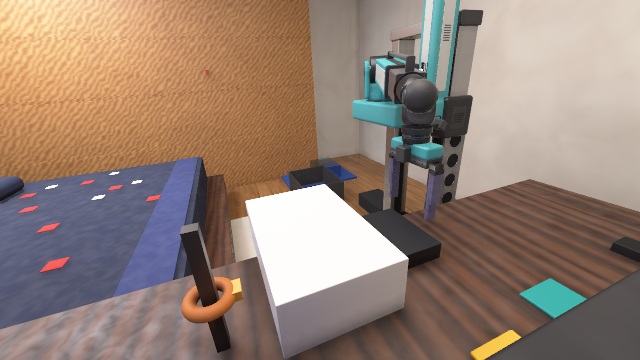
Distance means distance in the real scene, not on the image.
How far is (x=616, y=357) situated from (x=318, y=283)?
1.063ft

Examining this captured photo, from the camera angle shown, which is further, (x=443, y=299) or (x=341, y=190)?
(x=341, y=190)

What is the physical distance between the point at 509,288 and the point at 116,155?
3.04 m

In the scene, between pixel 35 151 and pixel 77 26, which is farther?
pixel 35 151

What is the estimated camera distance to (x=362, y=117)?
117.2cm

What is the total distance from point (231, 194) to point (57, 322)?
2341 millimetres

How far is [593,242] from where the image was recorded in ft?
1.91

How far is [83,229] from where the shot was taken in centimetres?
127.9

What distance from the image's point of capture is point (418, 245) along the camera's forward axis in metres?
0.54

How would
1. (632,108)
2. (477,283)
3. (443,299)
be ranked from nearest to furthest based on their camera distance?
1. (443,299)
2. (477,283)
3. (632,108)

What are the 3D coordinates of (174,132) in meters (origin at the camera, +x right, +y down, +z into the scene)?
(-1.463, -0.478, 2.523)

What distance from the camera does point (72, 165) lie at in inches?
90.86

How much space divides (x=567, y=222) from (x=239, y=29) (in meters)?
2.77

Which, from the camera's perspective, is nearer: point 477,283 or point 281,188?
point 477,283

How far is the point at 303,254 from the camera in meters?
0.43

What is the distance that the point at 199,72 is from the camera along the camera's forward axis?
2.43 m

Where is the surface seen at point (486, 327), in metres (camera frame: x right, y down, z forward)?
(0.269, 0.238, 0.405)

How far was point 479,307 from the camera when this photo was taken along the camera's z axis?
440mm

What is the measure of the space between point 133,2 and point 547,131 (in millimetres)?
3268

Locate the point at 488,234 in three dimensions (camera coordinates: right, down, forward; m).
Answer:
(0.423, 0.137, 0.630)

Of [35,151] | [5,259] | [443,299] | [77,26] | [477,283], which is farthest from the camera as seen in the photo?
[35,151]

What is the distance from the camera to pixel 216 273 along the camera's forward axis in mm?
556

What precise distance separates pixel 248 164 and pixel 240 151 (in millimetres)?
177
